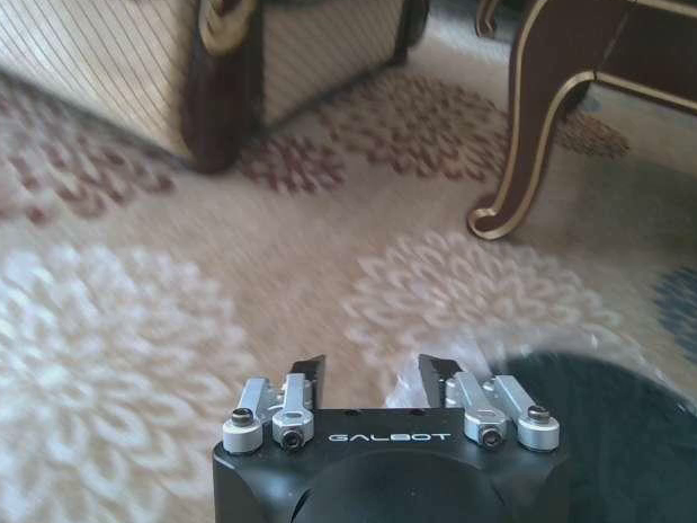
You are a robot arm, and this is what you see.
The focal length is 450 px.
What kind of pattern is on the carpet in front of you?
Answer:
Large flower-like blooms
So how far is the curved table leg seen at column 529, row 139 from point column 208, row 384 (inches)? A rough figure will do.
Answer:
22 inches
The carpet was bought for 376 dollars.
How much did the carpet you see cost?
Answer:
The carpet cost 376 dollars.
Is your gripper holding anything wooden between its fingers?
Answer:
No, there is nothing wooden between the gripper's fingers.
depth from camera for the curved table leg seen at column 529, row 139
Give it in inches. A rough figure will do.
Answer:
26 inches
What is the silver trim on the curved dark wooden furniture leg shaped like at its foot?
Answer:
The trim on that leg is gold rather than silver, and it curls into a scroll at the foot.
